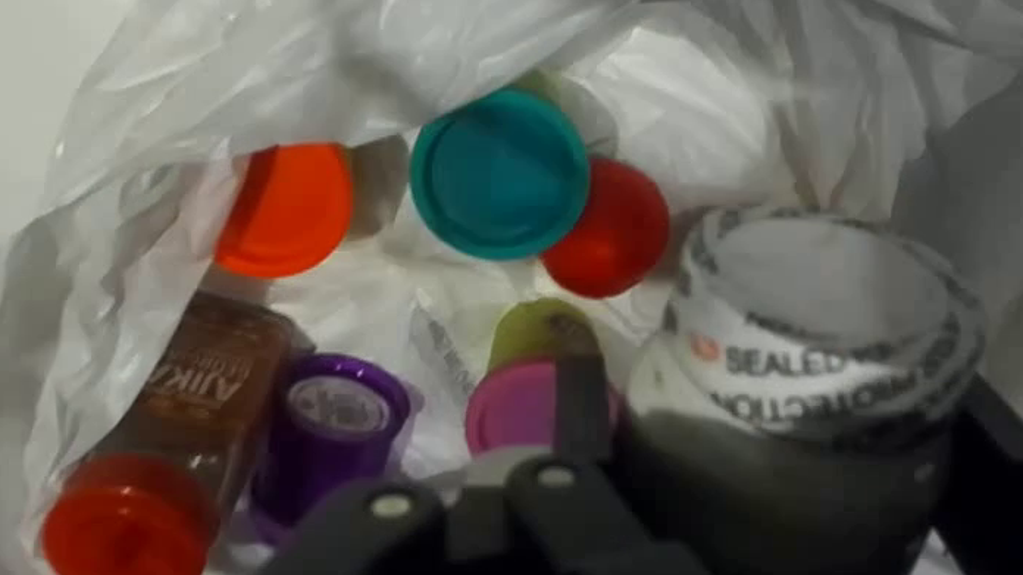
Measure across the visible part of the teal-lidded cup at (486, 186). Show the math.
Physical size ≈ 5.0 cm
Endpoints: (424, 218), (580, 140)
Size in the image = √((580 - 424)² + (218 - 140)²) = 174 px
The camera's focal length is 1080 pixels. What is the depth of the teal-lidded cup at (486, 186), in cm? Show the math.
Depth = focal length × physical size / size in the image = 1080 × 5.0 / 174 = 31.0 cm
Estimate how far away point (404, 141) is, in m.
0.348
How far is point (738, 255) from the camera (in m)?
0.143
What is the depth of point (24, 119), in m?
0.351
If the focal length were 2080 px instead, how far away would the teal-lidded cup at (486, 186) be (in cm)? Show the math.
Depth = focal length × physical size / size in the image = 2080 × 5.0 / 174 = 59.8 cm
